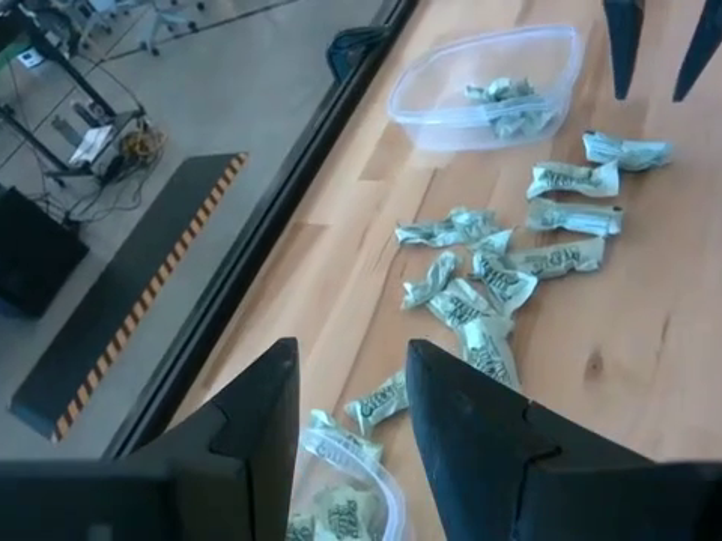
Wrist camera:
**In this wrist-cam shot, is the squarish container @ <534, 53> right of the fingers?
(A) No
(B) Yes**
(B) Yes

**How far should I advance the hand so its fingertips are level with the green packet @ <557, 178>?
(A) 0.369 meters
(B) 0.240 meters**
(B) 0.240 meters

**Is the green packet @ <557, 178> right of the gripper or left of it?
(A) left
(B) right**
(B) right

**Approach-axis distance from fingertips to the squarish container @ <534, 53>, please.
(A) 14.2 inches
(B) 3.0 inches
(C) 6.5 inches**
(A) 14.2 inches

